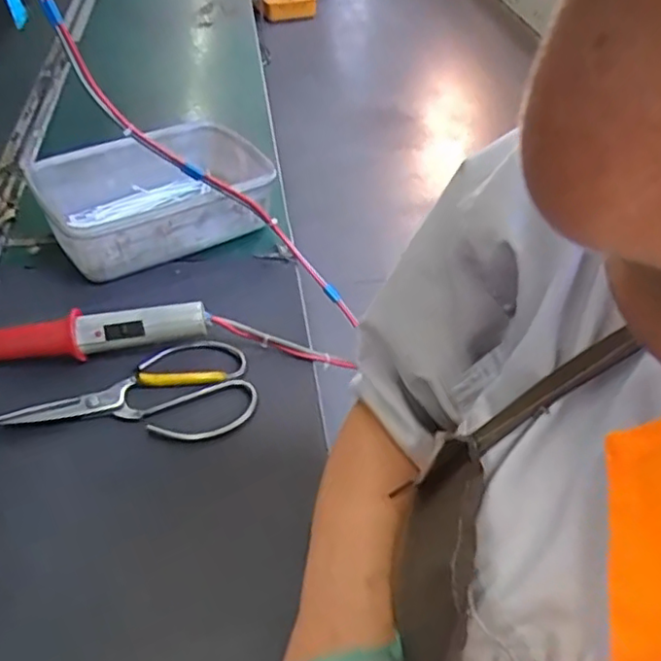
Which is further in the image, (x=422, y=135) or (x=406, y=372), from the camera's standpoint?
(x=422, y=135)

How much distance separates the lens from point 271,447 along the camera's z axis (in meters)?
0.493

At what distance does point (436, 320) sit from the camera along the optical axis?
29.5cm

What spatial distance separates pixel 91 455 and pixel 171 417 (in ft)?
0.212

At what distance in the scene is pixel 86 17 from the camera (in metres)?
1.232

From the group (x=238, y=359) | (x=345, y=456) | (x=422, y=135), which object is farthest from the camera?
(x=422, y=135)

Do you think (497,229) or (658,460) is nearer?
(658,460)

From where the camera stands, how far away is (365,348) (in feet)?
1.055

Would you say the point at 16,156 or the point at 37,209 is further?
the point at 16,156

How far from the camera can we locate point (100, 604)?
0.400m

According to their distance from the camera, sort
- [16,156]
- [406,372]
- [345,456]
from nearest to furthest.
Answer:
[406,372], [345,456], [16,156]

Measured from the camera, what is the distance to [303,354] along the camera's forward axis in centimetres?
57.0

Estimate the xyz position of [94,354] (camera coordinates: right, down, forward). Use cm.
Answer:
(-20.2, 2.0, 55.2)

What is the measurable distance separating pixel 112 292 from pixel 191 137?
22.8 centimetres

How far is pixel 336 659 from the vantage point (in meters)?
0.237

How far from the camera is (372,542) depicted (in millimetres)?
289

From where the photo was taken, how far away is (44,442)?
19.22 inches

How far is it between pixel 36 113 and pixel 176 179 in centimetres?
31.5

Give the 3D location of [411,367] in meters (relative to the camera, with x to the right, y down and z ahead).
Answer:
(0.039, 0.018, 0.307)

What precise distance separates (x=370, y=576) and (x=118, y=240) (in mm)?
432

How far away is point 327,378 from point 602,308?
376 millimetres

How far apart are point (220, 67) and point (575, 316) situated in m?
1.174

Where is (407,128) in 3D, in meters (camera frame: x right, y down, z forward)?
(0.309, -0.806, 2.577)
